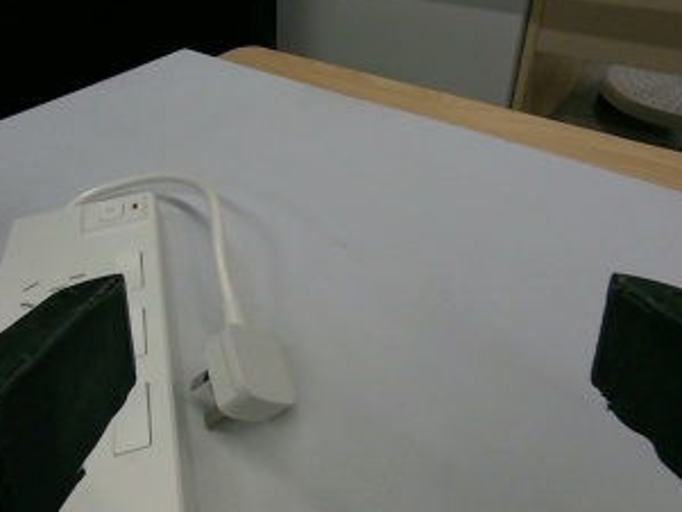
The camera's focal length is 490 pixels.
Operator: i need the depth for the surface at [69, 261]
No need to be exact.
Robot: Maybe 0.26 metres.
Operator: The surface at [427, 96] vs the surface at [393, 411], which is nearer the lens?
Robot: It's the surface at [393, 411].
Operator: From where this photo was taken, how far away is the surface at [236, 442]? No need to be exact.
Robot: Roughly 0.20 metres.
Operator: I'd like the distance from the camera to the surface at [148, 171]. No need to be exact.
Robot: 0.37 metres.
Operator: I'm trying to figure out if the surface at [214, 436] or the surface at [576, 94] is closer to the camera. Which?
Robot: The closer one is the surface at [214, 436].
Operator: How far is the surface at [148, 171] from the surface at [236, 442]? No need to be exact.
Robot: Estimated: 0.24 metres.
